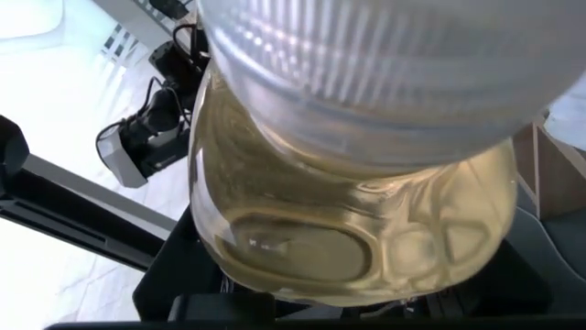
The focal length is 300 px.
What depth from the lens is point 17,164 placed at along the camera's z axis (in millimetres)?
233

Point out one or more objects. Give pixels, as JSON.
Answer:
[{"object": "bottle", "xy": [348, 183]}]
